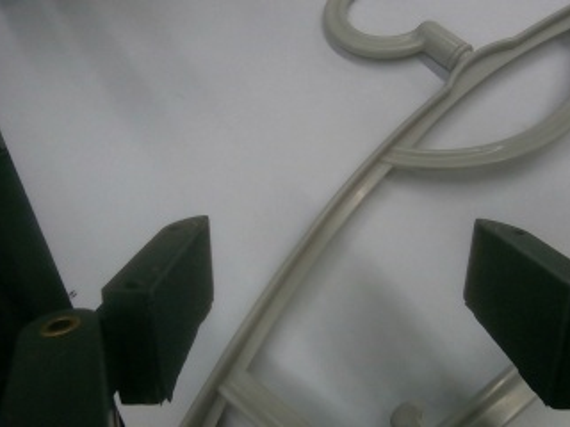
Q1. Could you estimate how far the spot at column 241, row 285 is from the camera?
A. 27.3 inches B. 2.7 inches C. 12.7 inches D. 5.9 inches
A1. D

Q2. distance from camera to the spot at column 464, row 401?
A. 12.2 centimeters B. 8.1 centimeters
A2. A

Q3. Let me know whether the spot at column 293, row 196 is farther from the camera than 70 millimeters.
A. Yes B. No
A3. A

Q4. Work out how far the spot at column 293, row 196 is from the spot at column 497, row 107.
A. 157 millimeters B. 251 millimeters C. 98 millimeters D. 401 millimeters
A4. C

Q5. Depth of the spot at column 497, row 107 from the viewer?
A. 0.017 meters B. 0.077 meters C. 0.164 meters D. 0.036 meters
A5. C

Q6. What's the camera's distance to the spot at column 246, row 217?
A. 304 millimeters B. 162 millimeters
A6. B

